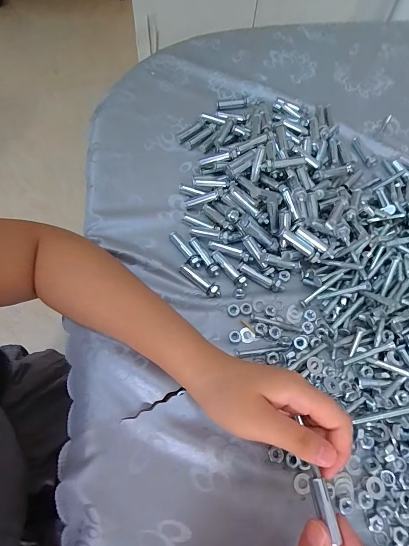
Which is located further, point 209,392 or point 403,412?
point 403,412

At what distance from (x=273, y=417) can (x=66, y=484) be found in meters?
0.204

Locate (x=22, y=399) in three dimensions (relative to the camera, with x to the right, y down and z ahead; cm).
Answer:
(-25.3, 17.5, 41.9)

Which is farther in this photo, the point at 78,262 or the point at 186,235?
the point at 186,235

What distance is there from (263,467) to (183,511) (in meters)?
0.079

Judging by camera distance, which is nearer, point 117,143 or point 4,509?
point 4,509

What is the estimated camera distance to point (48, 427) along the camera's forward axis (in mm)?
400

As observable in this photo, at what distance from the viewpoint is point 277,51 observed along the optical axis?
0.555 metres

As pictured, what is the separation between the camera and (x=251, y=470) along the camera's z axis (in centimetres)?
27.1

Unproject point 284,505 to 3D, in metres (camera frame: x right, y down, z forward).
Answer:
(0.069, 0.202, 0.262)

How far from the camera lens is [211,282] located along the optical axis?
34.3 cm

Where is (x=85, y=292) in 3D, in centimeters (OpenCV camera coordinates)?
(-10.7, 1.7, 27.7)

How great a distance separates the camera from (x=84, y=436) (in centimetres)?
28.2

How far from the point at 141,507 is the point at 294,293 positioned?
252 millimetres

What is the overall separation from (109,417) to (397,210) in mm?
386

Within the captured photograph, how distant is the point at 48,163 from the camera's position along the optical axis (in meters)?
1.668

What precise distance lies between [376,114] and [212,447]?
0.530 m

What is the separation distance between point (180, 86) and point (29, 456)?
22.92 inches

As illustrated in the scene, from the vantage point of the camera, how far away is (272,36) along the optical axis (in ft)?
1.910

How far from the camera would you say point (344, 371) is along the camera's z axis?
0.309 m

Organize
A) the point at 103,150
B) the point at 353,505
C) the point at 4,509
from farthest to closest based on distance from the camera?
the point at 103,150 → the point at 4,509 → the point at 353,505

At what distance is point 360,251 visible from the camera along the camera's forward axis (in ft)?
1.164

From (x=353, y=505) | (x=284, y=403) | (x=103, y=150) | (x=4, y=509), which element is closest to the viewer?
(x=284, y=403)
